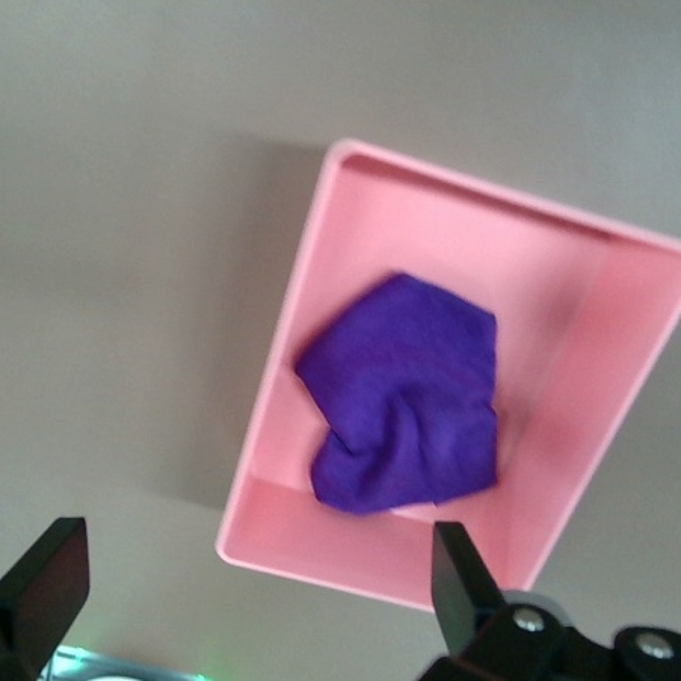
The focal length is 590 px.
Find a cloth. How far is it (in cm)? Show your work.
Pixel: (408, 394)
Endpoints: (310, 394), (494, 391)
Apparent size = sqrt((494 - 310)**2 + (394 - 391)**2) = 184 px
True size ~ 15.2 cm
Depth = focal length * true size / apparent size = 590 * 15.2 / 184 = 48.7 cm
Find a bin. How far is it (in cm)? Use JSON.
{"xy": [604, 281], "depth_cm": 45.1}
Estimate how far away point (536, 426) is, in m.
0.494
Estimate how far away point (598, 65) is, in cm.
41.0
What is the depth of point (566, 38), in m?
0.405
